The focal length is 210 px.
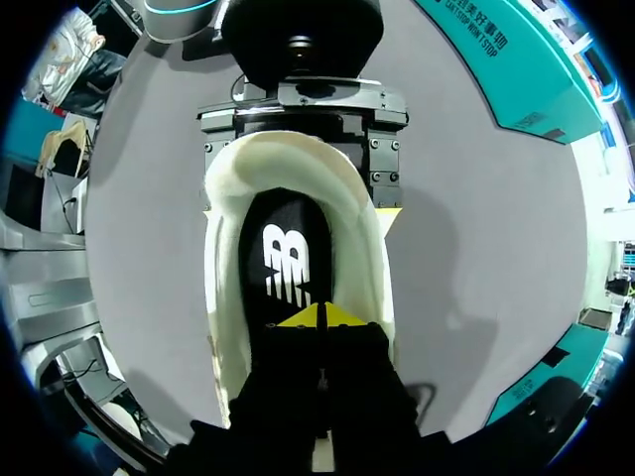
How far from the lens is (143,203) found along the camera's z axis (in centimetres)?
17.1

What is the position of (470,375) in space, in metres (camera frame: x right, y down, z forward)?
(0.181, 0.179, 0.158)

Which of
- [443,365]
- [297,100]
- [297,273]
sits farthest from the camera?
[443,365]

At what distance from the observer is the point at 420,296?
0.165m

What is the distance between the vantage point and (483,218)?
0.551ft

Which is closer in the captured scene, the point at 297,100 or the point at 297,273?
the point at 297,100

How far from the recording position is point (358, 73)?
98 millimetres

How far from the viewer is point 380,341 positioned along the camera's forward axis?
0.074 m

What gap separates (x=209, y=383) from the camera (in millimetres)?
160

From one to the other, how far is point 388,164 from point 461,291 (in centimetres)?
14.5

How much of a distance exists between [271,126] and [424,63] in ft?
0.675

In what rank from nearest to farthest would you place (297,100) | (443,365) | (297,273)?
(297,100), (297,273), (443,365)

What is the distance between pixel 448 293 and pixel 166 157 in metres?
0.320

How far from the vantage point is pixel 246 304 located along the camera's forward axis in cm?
12.0

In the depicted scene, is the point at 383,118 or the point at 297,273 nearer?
the point at 383,118

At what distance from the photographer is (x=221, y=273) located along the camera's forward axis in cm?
9.0

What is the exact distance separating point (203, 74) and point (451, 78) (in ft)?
1.021

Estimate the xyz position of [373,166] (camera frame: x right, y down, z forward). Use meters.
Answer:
(0.031, -0.038, 0.122)

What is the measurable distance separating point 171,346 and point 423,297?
26.9 cm

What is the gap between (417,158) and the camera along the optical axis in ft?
0.563

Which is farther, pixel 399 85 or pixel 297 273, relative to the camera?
pixel 399 85

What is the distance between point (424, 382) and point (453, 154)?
24.1cm

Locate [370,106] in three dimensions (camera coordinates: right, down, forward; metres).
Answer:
(0.028, -0.069, 0.103)
